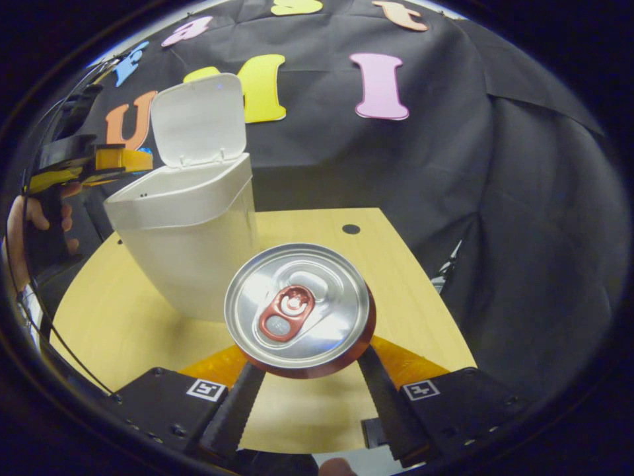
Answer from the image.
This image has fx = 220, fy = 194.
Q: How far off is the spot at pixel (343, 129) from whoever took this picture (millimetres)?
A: Somewhere near 544mm.
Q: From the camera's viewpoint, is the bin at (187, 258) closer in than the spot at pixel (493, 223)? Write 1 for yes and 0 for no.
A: 1
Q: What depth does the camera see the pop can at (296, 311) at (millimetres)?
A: I'd estimate 89mm.
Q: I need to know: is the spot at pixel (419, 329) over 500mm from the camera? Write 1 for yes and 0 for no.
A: 0
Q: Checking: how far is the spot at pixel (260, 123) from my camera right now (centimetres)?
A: The spot at pixel (260, 123) sits about 53.4cm away.
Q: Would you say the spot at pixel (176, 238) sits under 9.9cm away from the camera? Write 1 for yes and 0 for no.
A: 0
